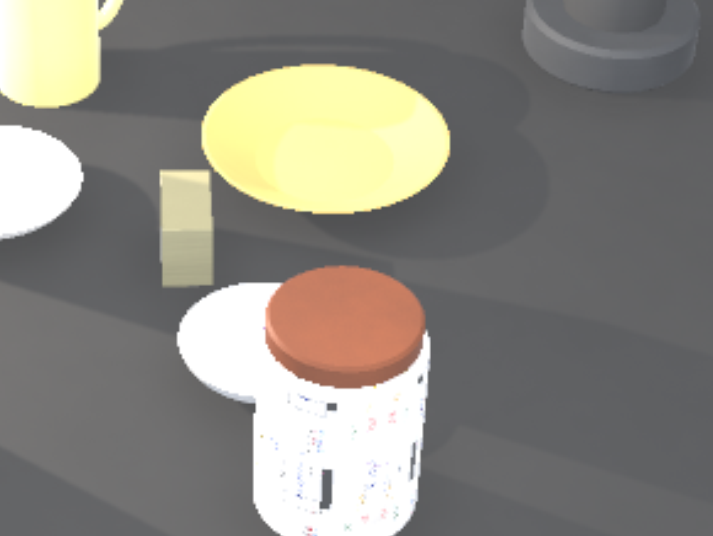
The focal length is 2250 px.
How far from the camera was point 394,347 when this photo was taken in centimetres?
113.0

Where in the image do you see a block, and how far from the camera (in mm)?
(185,227), 1337 mm

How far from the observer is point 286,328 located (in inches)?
44.77

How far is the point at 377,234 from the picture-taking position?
4.632 ft

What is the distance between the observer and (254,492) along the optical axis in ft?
3.991

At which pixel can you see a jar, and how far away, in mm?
(340, 406), 1127 mm

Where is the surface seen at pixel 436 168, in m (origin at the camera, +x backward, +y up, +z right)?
(-1.431, 0.063, 0.051)

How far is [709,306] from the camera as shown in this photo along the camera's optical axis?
4.508 ft

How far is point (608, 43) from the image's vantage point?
1528 millimetres

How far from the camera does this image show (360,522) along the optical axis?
118.3 centimetres

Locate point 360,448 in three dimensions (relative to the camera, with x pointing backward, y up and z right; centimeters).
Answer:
(-114.7, -9.2, 0.2)

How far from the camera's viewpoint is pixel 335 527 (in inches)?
46.56
